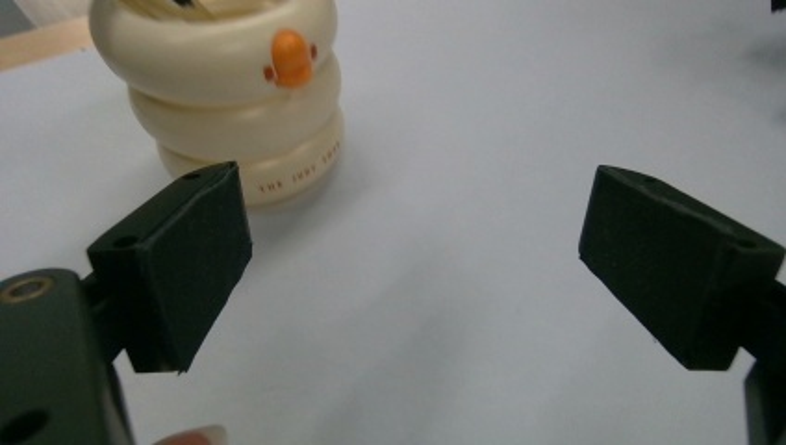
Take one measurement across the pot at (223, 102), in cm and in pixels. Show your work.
True size ≈ 9.3 cm
Edges: (130, 102), (338, 102)
Size in pixels = 338 - 130 = 208 px
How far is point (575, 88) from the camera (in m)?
0.310
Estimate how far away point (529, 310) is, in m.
0.193
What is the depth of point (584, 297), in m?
0.199
